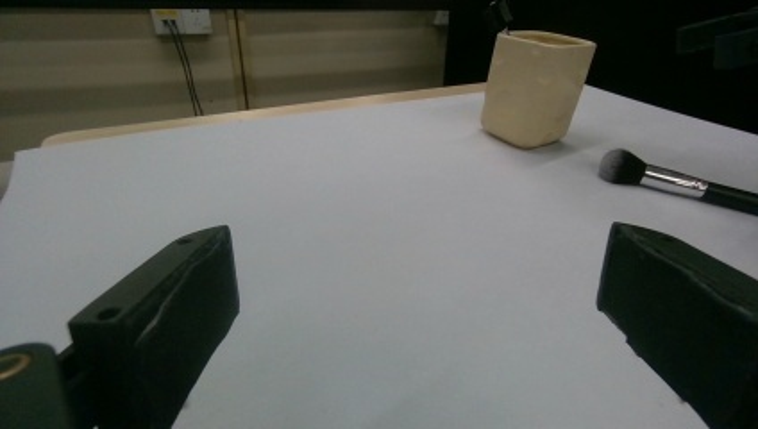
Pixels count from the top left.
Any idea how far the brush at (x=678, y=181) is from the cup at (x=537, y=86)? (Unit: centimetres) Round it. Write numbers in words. sixteen centimetres
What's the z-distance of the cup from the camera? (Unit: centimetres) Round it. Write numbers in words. thirty-nine centimetres
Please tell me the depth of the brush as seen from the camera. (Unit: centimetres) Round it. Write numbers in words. thirty-five centimetres
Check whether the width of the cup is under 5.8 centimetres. no
